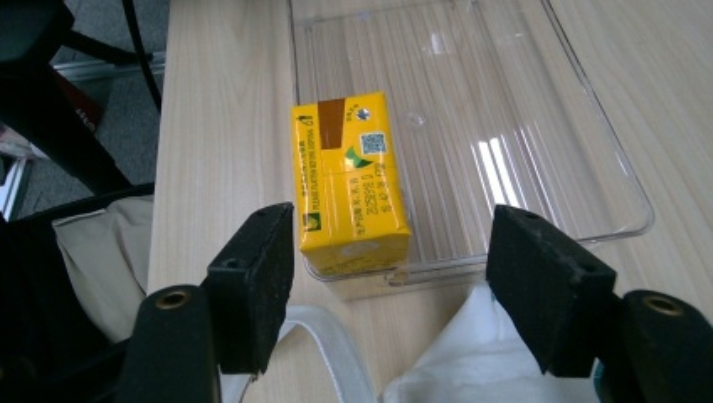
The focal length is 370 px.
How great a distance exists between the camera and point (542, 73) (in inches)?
11.54

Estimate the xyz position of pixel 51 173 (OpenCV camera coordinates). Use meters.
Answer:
(-0.891, -0.081, 1.060)

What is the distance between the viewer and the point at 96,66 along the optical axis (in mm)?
1163

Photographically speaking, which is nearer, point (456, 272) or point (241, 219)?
point (456, 272)

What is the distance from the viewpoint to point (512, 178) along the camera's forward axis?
257 mm

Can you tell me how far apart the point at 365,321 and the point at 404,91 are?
181 mm

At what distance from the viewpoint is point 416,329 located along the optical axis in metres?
0.22

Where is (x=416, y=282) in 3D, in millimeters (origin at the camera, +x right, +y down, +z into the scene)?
(38, 52, 232)

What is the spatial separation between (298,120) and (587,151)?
0.22 m

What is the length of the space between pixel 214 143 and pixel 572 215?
0.875 feet

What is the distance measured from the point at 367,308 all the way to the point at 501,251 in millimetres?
150

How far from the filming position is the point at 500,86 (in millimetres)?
291

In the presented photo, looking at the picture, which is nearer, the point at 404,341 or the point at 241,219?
the point at 404,341

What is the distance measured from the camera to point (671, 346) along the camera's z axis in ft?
0.17

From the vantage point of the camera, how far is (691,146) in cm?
25.8

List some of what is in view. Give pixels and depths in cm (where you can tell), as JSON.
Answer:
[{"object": "bag", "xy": [470, 370], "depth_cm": 17.0}, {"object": "yellow drink carton", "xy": [350, 180], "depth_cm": 13.7}, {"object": "clear plastic tray", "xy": [538, 126]}]

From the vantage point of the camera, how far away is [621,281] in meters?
0.23

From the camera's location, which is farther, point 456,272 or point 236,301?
point 456,272
